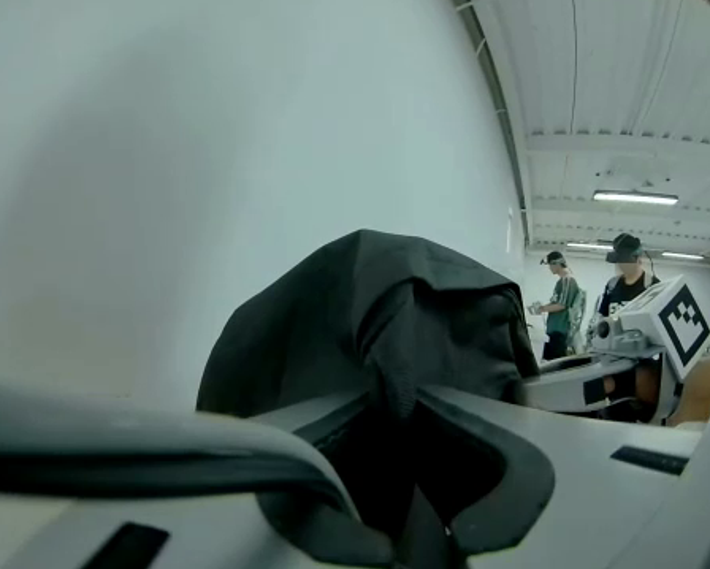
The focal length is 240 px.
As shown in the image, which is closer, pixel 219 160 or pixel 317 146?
pixel 219 160

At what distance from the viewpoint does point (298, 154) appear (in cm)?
35.2

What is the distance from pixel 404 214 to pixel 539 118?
2.379 meters

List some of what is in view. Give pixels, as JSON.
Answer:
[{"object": "backpack", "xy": [355, 327]}, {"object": "strap", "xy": [412, 533]}]

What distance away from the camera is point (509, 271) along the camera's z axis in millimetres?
1244

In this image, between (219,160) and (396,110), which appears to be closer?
(219,160)

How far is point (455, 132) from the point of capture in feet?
2.802

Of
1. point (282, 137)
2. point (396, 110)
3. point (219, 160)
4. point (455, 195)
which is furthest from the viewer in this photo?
point (455, 195)

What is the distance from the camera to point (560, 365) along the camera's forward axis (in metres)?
0.176

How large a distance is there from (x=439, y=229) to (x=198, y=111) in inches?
29.52

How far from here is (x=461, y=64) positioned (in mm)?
897

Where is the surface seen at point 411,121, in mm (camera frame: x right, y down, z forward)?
(151, -470, 587)

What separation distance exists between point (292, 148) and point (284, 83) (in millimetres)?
109

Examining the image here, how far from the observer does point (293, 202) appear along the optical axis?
1.186 feet

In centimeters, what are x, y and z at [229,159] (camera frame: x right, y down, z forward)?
(-16.8, -15.9, 27.6)

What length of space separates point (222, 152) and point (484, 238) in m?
1.447

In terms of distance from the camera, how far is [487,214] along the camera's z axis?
1387mm

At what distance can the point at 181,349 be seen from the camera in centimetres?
26.3
